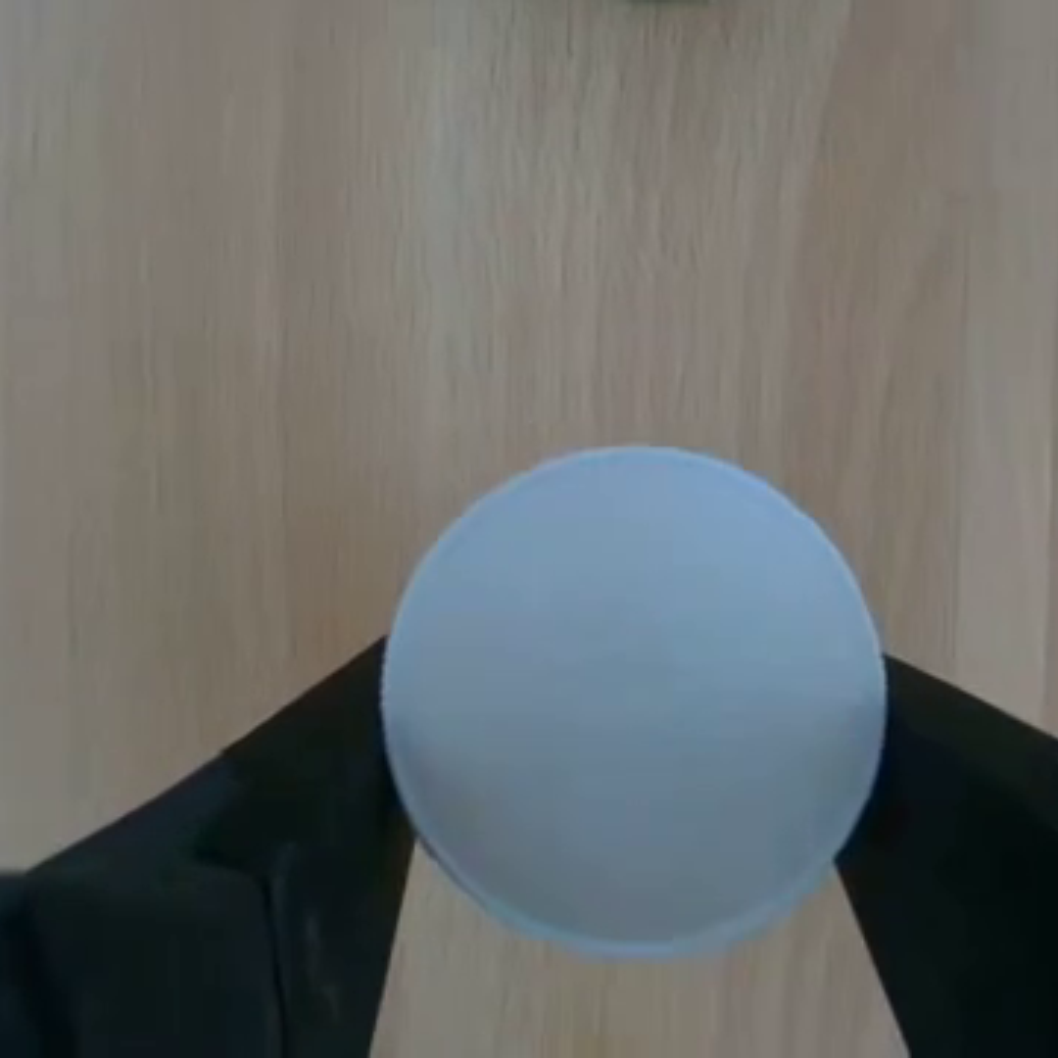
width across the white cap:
1.8 inches
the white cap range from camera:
3.4 inches
